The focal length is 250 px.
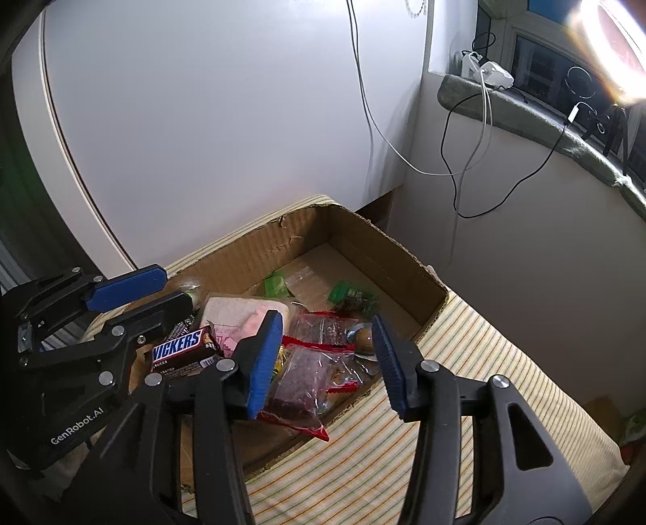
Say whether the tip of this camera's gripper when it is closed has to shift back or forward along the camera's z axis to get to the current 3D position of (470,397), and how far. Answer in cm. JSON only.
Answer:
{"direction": "back", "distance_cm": 7.2}

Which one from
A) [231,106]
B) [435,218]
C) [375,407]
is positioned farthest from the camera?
[435,218]

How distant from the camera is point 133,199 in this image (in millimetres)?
218

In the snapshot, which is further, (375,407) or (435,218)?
(435,218)

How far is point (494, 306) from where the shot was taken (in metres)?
0.552

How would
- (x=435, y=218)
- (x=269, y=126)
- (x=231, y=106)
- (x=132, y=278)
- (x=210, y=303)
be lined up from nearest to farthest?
1. (x=132, y=278)
2. (x=210, y=303)
3. (x=231, y=106)
4. (x=269, y=126)
5. (x=435, y=218)

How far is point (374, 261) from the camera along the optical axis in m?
0.257

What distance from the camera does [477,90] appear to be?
13.14 inches

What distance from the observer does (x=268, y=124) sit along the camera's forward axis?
28.9cm

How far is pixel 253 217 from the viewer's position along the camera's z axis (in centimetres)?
36.8

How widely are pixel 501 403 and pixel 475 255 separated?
0.598 m

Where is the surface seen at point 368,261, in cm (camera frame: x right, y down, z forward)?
(4.7, 0.5, 26.5)

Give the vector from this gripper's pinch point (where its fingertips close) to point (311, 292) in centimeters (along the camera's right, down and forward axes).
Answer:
(-1.5, 0.1, 12.5)

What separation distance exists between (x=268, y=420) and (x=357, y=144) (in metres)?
0.442

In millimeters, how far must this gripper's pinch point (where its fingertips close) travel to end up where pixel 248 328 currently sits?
91

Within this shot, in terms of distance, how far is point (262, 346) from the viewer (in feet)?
0.289

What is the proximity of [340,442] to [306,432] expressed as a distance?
0.076m

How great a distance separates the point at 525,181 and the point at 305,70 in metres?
0.449

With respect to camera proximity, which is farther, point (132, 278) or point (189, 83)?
point (189, 83)

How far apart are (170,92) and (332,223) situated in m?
0.238

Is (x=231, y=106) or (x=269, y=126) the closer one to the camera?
(x=231, y=106)

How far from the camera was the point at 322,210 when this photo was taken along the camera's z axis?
0.885ft

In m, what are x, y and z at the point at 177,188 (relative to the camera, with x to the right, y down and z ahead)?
(-0.177, -0.082, 0.255)

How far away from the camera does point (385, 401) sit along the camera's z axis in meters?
0.187

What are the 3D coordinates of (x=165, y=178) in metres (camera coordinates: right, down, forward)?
(-0.184, -0.090, 0.235)

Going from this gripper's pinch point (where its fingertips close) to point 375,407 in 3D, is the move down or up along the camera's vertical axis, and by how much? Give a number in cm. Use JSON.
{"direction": "down", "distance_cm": 9.4}

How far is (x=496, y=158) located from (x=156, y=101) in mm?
565
